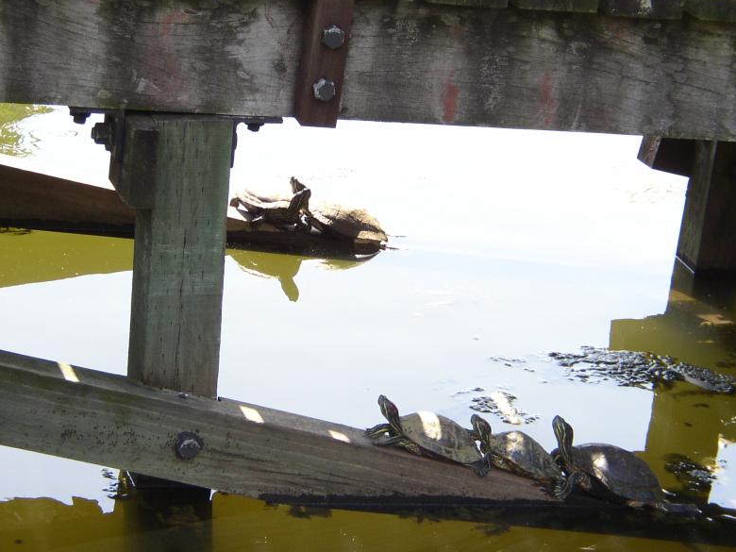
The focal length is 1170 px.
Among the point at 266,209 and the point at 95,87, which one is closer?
the point at 95,87

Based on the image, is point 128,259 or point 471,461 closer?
point 471,461

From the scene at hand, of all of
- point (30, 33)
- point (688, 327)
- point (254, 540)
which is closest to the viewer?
point (30, 33)

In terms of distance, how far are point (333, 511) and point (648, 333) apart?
7.61 feet

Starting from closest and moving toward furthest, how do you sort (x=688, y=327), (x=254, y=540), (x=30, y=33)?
(x=30, y=33) → (x=254, y=540) → (x=688, y=327)

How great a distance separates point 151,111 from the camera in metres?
3.05

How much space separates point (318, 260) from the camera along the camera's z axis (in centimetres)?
601

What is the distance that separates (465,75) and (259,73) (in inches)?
21.8

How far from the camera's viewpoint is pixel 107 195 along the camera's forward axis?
5.71 metres

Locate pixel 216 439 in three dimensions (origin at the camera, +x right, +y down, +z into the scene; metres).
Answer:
(-0.43, 0.46, 3.30)

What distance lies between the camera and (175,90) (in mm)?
2969

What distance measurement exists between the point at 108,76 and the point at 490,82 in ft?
3.31

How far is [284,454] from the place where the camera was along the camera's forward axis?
3.40 metres

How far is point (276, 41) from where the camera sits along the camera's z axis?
9.81 feet

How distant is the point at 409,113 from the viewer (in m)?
3.13

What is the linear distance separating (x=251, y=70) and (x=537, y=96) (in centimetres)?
79

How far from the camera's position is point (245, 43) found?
2.97 m

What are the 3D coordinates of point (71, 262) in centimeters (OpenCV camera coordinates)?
(-144, -6, 565)

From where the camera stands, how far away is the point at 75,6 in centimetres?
280

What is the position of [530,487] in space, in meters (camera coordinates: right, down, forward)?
(0.52, 0.68, 3.76)

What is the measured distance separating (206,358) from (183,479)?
0.36m

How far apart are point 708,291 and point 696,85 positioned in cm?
291

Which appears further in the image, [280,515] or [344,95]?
[280,515]
